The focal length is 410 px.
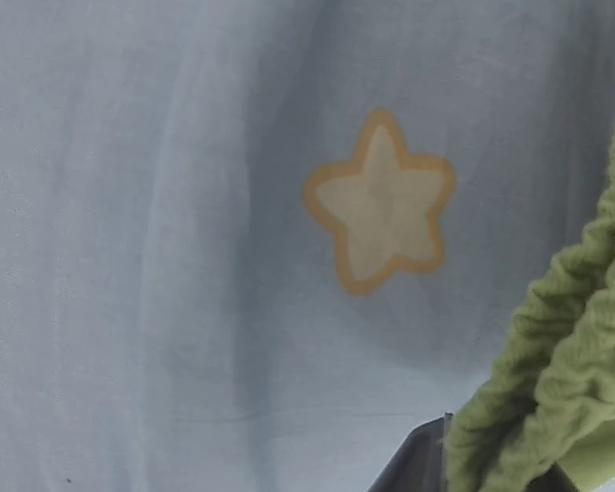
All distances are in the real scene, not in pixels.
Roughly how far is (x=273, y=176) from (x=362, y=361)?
0.05 meters

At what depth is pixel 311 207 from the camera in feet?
0.28

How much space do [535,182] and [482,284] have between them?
0.03m

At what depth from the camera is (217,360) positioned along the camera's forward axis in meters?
0.09

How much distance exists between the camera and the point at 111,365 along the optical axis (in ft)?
0.28

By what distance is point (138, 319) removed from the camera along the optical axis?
0.08 m

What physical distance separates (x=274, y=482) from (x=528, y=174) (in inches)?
4.06

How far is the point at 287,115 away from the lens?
8.0 cm

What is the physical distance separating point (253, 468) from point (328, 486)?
21 mm

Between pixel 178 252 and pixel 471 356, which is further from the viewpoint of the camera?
pixel 471 356

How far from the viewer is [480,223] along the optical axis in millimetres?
95

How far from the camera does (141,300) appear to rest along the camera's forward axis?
0.08m

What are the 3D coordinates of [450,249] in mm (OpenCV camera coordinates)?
(34, 1, 95)

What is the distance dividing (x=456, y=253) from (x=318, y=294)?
0.04m

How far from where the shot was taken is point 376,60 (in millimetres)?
80

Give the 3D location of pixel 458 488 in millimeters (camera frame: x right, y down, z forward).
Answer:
(24, 45, 65)

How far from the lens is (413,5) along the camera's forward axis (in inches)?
3.08

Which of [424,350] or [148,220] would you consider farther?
[424,350]

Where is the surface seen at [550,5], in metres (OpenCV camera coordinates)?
(0.060, -0.066, 0.084)

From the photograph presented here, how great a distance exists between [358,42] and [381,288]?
0.177 ft
